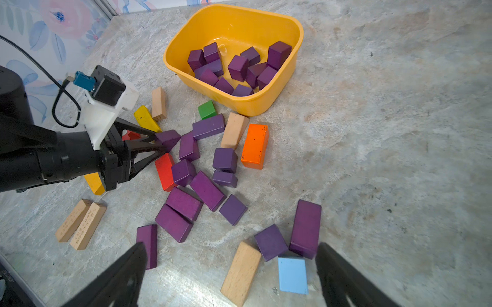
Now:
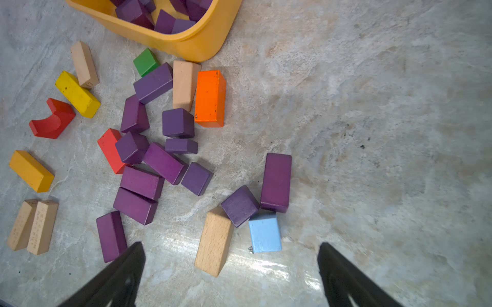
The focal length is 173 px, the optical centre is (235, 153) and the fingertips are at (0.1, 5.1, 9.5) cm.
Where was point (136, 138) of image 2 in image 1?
[189, 165]
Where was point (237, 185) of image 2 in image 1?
[268, 223]
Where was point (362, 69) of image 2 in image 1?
[388, 144]
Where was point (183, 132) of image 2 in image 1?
[229, 168]
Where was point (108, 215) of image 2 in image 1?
[148, 226]
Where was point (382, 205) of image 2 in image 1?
[411, 272]
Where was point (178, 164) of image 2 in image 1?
[219, 193]
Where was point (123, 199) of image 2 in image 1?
[165, 214]
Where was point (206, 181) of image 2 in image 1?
[241, 213]
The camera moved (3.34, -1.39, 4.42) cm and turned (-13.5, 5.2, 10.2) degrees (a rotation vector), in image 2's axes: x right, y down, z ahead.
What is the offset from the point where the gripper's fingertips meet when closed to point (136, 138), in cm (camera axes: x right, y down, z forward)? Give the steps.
In image 1: (189, 165)
Lens distortion: small
Corrected for the turn = (189, 165) rotated by (13.5, -5.2, -10.2) degrees = (171, 134)
Parallax in x = 171 − 136 = 35 px
Pixels from centre = 171 − 235 = -64 px
Depth = (focal length × move right − pixels from centre × move ahead) / parallax = (173 × 3.34 − (-64) × 4.42) / 35 = (577.82 − (-282.88)) / 35 = 860.7 / 35 = 24.6 cm
Right of the camera ≈ -13.9 cm
Down from the camera ≈ -2.0 cm
From the fingertips = (right, down, depth) − fingertips = (-13.9, -2.0, 24.6) − (0.1, 5.1, 9.5) = (-14.0, -7.1, 15.1) cm
If I closed now, would that point be between the fingertips? no
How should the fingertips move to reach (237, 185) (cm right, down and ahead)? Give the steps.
In image 1: (268, 223)
Lens distortion: small
Corrected for the turn = (268, 223) rotated by (13.5, -5.2, -10.2) degrees = (258, 174)
Parallax in x = 258 − 237 = 21 px
Pixels from centre = 258 − 235 = 23 px
Depth = (focal length × move right − pixels from centre × move ahead) / parallax = (173 × 3.34 − 23 × 4.42) / 21 = (577.82 − 101.66) / 21 = 476.16 / 21 = 22.7 cm
Right of the camera ≈ 0.3 cm
Down from the camera ≈ 4.0 cm
From the fingertips = (right, down, depth) − fingertips = (0.3, 4.0, 22.7) − (0.1, 5.1, 9.5) = (0.2, -1.1, 13.2) cm
If I closed now, would that point be between the fingertips? no
